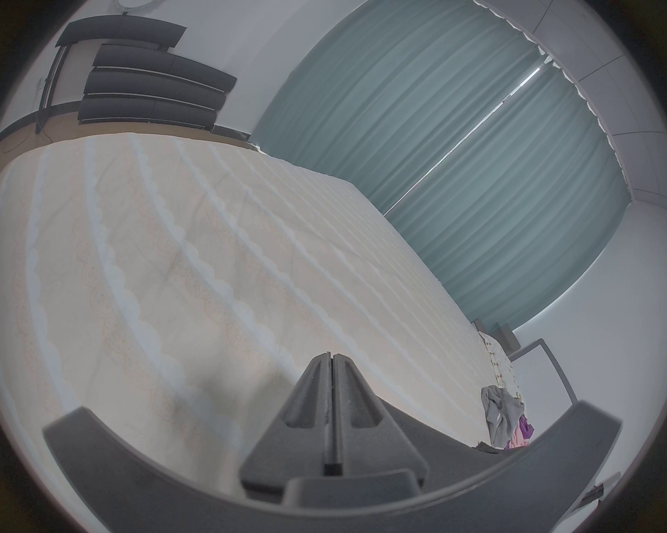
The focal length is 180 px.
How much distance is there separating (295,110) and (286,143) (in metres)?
0.345

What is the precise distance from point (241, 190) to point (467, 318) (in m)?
1.953

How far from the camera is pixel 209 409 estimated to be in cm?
9.0

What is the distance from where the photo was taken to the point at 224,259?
0.179 m

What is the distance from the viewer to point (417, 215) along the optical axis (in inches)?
51.96

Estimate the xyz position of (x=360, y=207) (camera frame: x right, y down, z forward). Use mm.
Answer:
(128, -276, 824)

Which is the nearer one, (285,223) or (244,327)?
(244,327)

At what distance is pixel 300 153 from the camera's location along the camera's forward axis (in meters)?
1.528

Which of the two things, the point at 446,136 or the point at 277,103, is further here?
the point at 277,103

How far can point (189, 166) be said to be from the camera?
0.217 meters

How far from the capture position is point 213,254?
0.172 metres

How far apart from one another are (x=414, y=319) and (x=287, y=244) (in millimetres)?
351

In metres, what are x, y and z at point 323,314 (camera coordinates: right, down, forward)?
(-0.012, 0.062, 0.228)

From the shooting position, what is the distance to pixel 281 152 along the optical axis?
5.282ft

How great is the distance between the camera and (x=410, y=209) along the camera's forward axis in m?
1.328

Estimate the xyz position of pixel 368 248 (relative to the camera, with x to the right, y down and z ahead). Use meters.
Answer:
(0.099, -0.049, 0.502)

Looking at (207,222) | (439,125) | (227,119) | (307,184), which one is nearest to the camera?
(207,222)

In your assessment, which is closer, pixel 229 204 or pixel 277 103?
pixel 229 204

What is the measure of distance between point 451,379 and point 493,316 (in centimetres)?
160.7

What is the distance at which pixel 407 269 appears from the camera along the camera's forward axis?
2.206 feet

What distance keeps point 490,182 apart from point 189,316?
68.01 inches

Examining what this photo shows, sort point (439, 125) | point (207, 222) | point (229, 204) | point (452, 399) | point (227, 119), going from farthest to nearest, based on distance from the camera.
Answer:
point (227, 119), point (439, 125), point (452, 399), point (229, 204), point (207, 222)

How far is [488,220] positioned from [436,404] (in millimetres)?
1475
